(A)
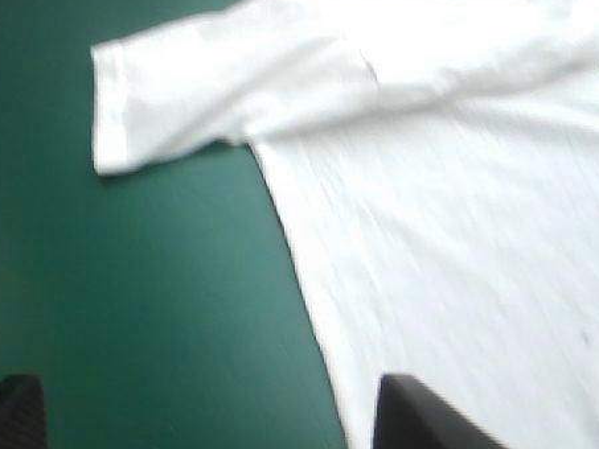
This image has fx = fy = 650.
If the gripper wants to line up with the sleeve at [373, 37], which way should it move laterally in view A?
right

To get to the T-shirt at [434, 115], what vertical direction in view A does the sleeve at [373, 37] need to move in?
down

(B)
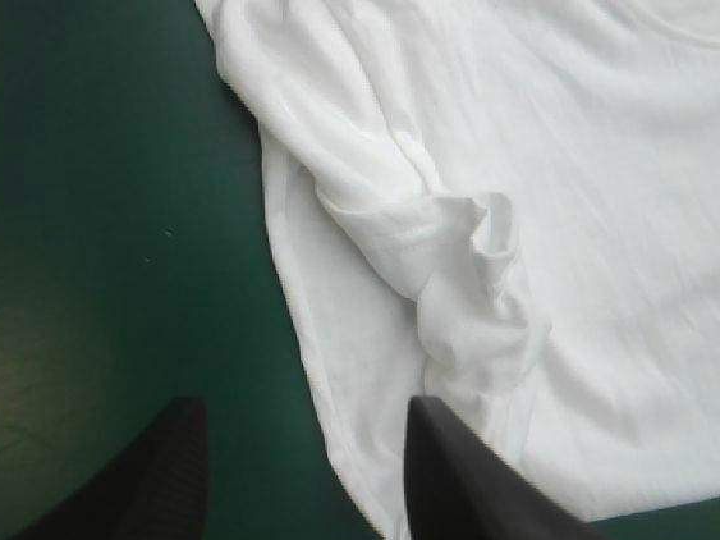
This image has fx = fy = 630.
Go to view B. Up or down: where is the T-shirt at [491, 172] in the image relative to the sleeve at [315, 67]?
down

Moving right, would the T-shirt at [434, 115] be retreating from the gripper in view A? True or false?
true

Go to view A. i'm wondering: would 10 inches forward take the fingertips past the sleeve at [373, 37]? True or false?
false

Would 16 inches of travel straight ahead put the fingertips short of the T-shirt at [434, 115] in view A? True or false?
false

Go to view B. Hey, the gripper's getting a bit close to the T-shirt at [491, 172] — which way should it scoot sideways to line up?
right

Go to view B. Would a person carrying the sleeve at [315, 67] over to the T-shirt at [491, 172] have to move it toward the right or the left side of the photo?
right

